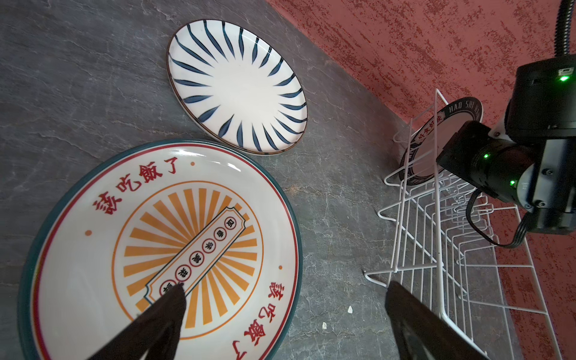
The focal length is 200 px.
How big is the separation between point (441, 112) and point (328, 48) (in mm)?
282

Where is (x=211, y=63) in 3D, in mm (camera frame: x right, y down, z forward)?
(-101, -146, 274)

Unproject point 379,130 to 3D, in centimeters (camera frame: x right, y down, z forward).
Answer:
(22.5, -10.8, 48.6)

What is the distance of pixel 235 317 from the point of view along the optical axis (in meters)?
0.183

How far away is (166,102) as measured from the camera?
232 millimetres

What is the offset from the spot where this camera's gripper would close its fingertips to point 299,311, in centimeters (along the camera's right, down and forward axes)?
(1.7, 9.3, 14.1)

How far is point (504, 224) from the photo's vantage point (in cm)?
66.6

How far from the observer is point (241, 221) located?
0.217 meters

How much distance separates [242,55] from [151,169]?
0.724 feet

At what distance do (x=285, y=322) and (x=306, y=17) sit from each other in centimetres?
52.6

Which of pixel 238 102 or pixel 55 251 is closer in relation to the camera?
pixel 55 251

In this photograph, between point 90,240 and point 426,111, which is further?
point 426,111

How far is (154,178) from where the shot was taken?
18.1 centimetres

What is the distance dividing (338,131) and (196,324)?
0.348 m

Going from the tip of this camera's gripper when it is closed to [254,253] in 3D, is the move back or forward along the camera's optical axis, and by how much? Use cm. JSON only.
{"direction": "forward", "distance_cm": 11.8}

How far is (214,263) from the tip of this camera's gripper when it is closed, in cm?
11.8

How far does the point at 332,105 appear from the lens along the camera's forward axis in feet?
1.352

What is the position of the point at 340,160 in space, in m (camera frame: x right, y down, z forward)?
(0.099, -0.032, 0.368)

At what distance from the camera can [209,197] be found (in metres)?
0.207

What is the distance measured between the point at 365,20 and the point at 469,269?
597 mm

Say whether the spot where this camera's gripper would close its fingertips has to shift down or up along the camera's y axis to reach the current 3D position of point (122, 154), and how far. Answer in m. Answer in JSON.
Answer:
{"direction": "up", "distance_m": 0.069}

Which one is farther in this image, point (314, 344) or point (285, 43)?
point (285, 43)

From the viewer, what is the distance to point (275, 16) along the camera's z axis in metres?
0.410

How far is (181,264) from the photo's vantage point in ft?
0.574

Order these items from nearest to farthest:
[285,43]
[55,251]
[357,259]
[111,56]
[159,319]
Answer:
1. [159,319]
2. [55,251]
3. [111,56]
4. [357,259]
5. [285,43]

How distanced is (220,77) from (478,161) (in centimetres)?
34.0

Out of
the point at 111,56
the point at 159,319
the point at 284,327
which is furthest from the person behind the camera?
the point at 111,56
